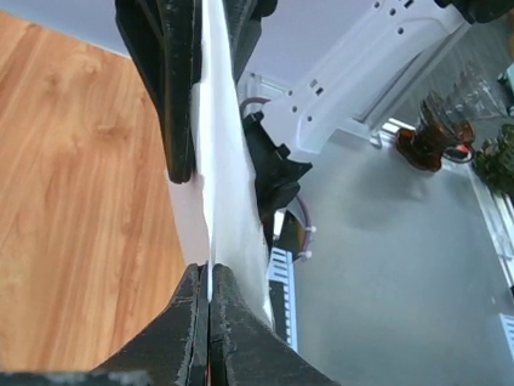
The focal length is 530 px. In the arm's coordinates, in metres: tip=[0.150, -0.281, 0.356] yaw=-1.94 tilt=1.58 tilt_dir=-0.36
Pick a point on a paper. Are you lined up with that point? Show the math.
Paper: at (236, 250)
Going straight down, the gripper lands at: (208, 275)
Error right in the image ≈ 0.003 m
Error up in the image ≈ -0.001 m
Image right, in the arm's axes = (cos(yaw), sin(yaw)) = (cos(-1.94), sin(-1.94)) = (-0.361, -0.933)
Image up, in the arm's axes = (-sin(yaw), cos(yaw)) = (0.933, -0.361)
Move = error right × image right + error up × image up = 0.003 × (-0.361, -0.933) + (-0.001) × (0.933, -0.361) = (-0.002, -0.002) m
New position = tip + move = (0.150, -0.281) + (-0.002, -0.002) = (0.148, -0.283) m
Length of the move = √((-0.002)² + (-0.002)²) = 0.003 m
Lined up (within 0.02 m)? 0.003 < 0.02, so yes
